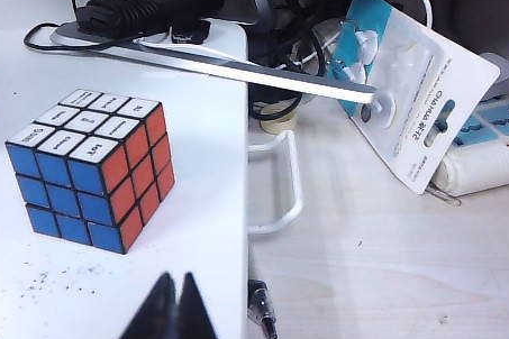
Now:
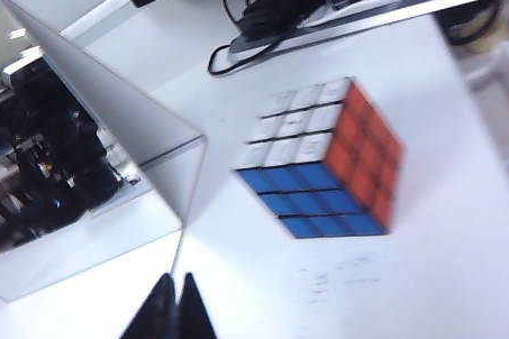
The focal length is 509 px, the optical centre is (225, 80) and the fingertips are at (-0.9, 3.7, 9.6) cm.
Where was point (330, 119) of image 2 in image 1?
[123, 130]
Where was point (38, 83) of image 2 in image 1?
out of view
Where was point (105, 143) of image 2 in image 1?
out of view
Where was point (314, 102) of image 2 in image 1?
[114, 110]
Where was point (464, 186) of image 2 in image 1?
[207, 235]
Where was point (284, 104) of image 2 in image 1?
[86, 101]
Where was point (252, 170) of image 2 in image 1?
[23, 148]
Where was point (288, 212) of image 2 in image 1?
[38, 203]
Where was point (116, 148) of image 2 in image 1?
out of view
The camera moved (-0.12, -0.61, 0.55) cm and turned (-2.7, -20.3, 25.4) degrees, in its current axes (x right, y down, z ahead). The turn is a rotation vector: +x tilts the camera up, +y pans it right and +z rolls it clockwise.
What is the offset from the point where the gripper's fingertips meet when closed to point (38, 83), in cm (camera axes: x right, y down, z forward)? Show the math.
Same point in image 1: out of view, so can't triangulate
Depth by eye ≈ 32.9 cm
Right of the camera = (x − centre x) × depth / focal length = (38 − 225) × 32.9 / 509 = -12.1 cm
Down from the camera = (y − centre y) × depth / focal length = (83 − 80) × 32.9 / 509 = 0.2 cm
Offset = (right, down, depth) − fingertips = (-12.1, 0.2, 32.9) − (-0.9, 3.7, 9.6) = (-11.2, -3.5, 23.3) cm
Is that point where the fingertips would close? no
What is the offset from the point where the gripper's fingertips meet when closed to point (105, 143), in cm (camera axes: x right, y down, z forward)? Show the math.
Same point in image 1: out of view, so can't triangulate
Depth by eye ≈ 33.6 cm
Right of the camera = (x − centre x) × depth / focal length = (105 − 225) × 33.6 / 509 = -7.9 cm
Down from the camera = (y − centre y) × depth / focal length = (143 − 80) × 33.6 / 509 = 4.2 cm
Offset = (right, down, depth) − fingertips = (-7.9, 4.2, 33.6) − (-0.9, 3.7, 9.6) = (-7.0, 0.5, 24.0) cm
Is that point where the fingertips would close? no
